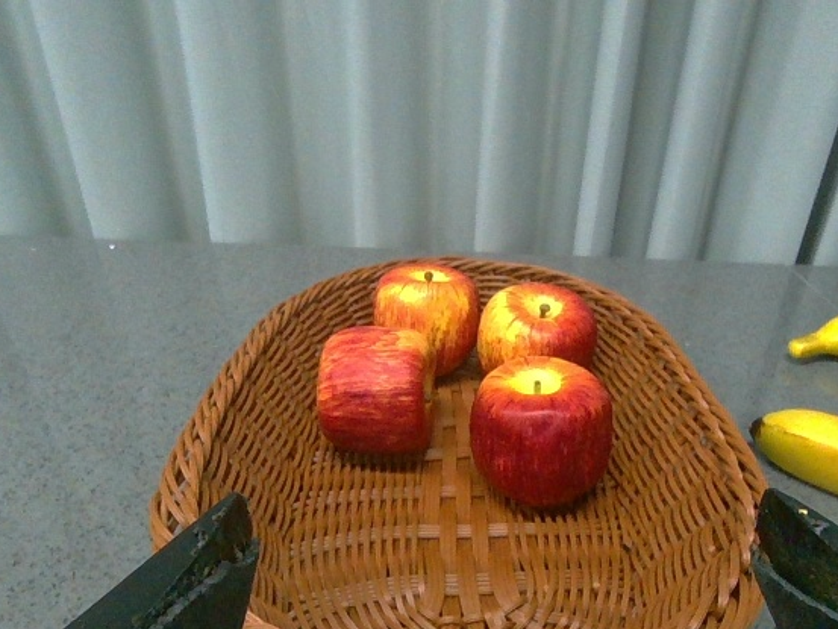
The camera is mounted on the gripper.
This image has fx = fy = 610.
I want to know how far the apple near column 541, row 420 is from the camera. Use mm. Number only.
260
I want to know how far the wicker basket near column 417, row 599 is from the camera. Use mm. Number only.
252
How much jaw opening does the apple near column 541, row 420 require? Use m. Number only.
0.065
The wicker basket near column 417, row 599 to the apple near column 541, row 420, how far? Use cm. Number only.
9.1
